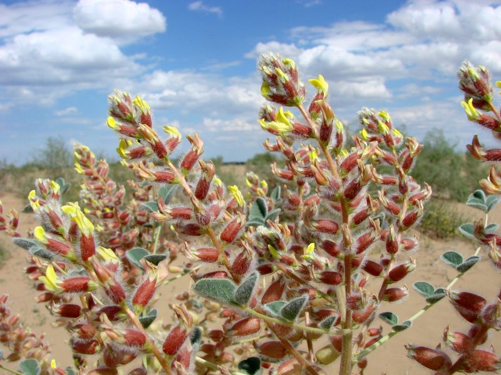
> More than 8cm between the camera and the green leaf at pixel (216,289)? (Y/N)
Y
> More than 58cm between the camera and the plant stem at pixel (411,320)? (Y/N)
N
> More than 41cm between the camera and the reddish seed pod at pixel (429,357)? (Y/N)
N
